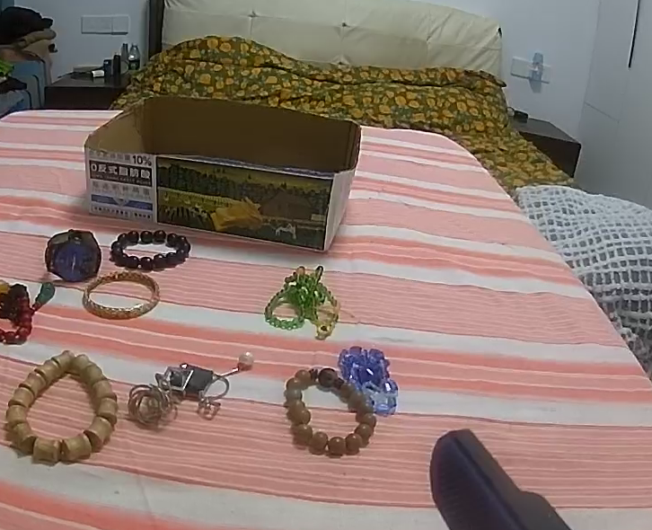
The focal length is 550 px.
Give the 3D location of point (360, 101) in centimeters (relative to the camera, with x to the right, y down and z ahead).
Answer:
(16.9, -70.3, 233.7)

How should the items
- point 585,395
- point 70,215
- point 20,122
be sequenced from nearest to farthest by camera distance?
point 585,395 < point 70,215 < point 20,122

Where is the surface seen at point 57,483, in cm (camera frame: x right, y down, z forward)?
(-15.2, 13.1, 27.7)

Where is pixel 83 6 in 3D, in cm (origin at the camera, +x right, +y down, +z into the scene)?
(-120.0, -137.2, 245.0)

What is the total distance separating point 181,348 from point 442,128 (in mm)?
2095

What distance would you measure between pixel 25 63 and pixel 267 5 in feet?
3.95

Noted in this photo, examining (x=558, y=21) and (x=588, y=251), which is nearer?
(x=588, y=251)

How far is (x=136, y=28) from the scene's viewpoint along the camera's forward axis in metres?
2.55

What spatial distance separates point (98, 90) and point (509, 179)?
6.249 ft

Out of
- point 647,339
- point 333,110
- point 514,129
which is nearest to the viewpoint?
point 647,339

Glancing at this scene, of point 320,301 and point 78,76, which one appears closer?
point 320,301

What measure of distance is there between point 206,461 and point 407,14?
2.58m

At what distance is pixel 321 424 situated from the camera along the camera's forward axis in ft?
1.20

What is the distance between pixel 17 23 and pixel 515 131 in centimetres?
250.5

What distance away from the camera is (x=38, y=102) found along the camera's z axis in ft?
7.67

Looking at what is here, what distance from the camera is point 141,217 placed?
584mm

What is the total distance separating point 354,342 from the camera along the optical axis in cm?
45.2

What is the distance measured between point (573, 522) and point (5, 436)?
1.238 feet

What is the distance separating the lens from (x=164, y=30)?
95.54 inches

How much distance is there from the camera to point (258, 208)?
1.851 feet

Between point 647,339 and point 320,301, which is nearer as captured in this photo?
point 320,301

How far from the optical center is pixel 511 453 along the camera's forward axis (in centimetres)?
36.4

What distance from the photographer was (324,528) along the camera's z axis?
0.952ft
